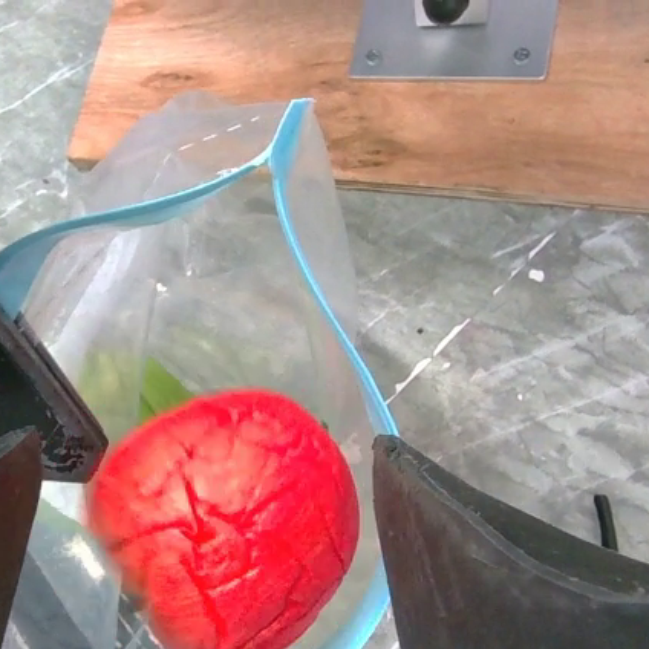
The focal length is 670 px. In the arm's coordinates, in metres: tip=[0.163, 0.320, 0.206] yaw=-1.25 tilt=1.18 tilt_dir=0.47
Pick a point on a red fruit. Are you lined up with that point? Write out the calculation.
Red fruit: at (222, 504)
Going straight down, the gripper lands at: (219, 454)
Gap right in the picture ~ 0.001 m
Gap up in the picture ~ -0.011 m
Picture right, in the arm's axes = (cos(yaw), sin(yaw)) = (cos(-1.25), sin(-1.25)) = (0.315, -0.949)
Picture up, in the arm's axes = (-sin(yaw), cos(yaw)) = (0.949, 0.315)
Move = gap right * picture right + gap up * picture up = 0.001 * (0.315, -0.949) + (-0.011) * (0.949, 0.315) = (-0.010, -0.004) m
New position = tip + move = (0.163, 0.320) + (-0.010, -0.004) = (0.153, 0.316) m
Distance to move = sqrt((-0.010)**2 + (-0.004)**2) = 0.011 m
Lined up (within 0.02 m)? 0.011 < 0.02, so yes
